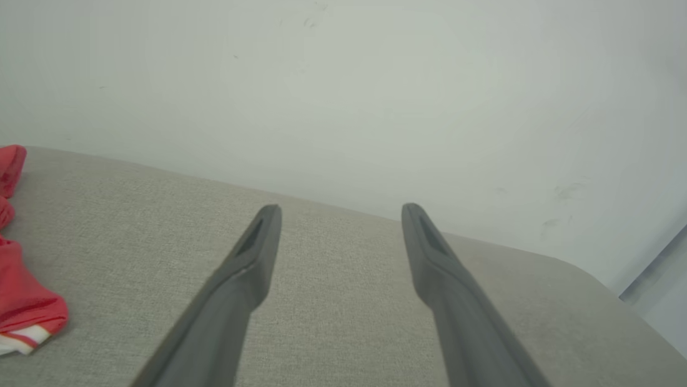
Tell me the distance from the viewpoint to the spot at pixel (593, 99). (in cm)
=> 66 cm.
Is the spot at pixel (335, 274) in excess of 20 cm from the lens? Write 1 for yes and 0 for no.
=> 1
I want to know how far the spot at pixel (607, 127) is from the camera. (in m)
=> 0.70 m.
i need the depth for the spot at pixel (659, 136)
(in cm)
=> 74 cm.
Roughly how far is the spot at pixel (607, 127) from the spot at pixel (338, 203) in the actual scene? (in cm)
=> 68 cm.
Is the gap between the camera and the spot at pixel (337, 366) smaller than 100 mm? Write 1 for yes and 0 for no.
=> 0
